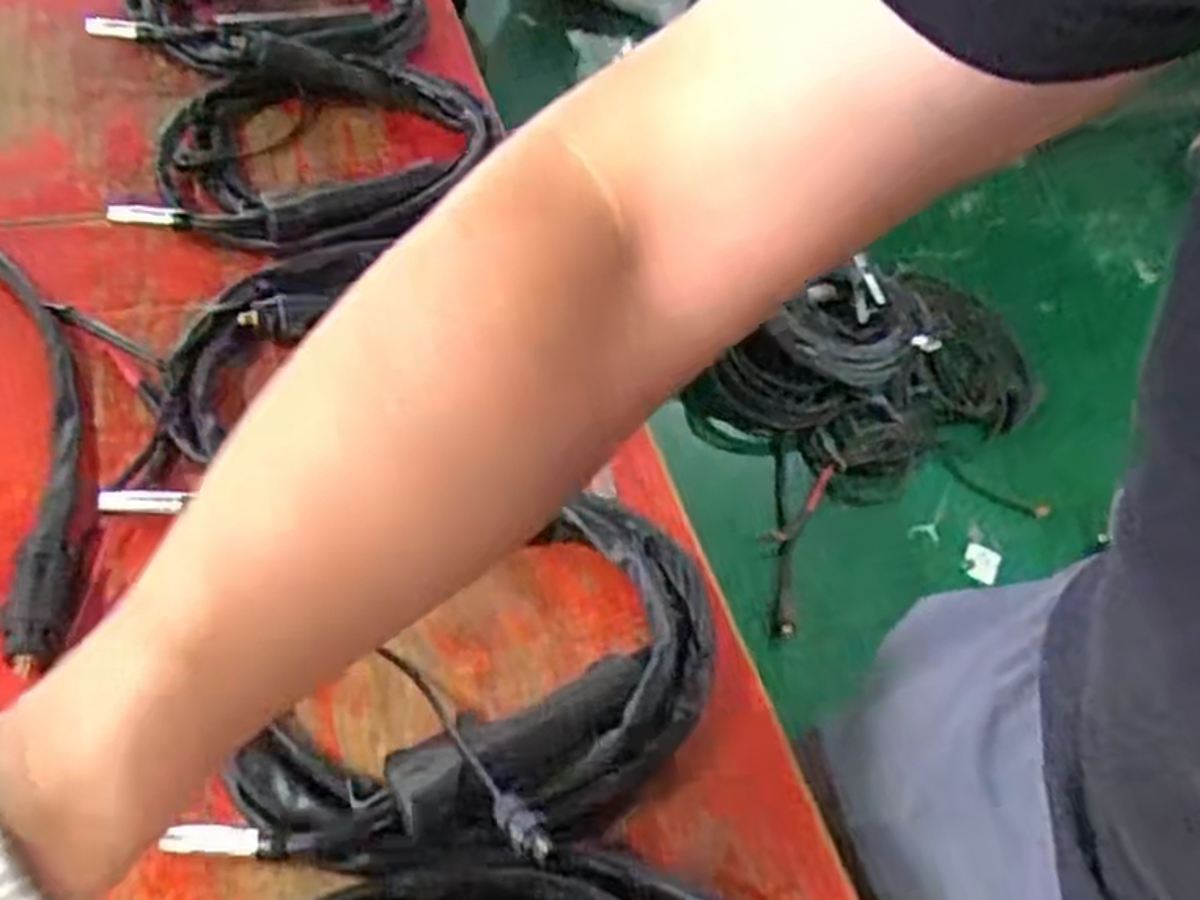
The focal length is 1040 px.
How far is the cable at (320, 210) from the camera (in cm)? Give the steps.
Edges: (109, 217), (502, 130)
True size: about 34.8 cm
Apparent size = sqrt((502 - 109)^2 + (217 - 130)^2) = 403 px
Distance from the camera = focal length * true size / apparent size = 1040 * 34.8 / 403 = 89.8 cm
